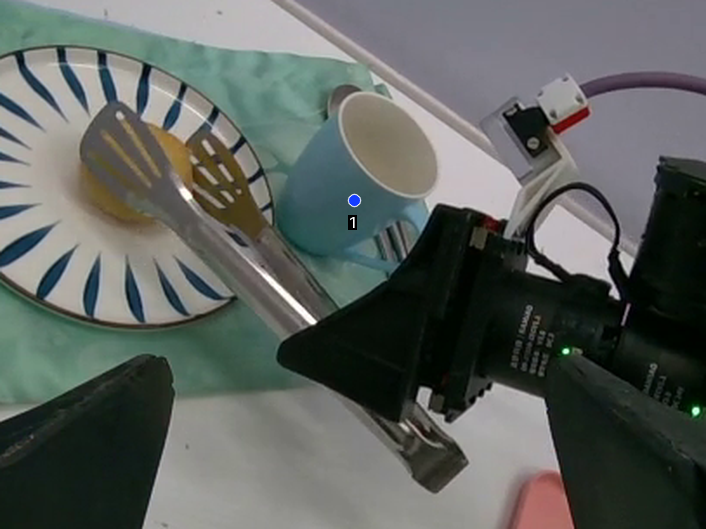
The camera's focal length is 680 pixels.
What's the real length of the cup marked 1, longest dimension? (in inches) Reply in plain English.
A ruler laid along the cup marked 1 would read about 4.7 in.
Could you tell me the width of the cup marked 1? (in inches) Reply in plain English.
The cup marked 1 is approximately 3.1 in in width.
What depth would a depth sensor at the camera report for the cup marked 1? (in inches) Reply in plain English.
The camera is separated from the cup marked 1 by 17.0 in.
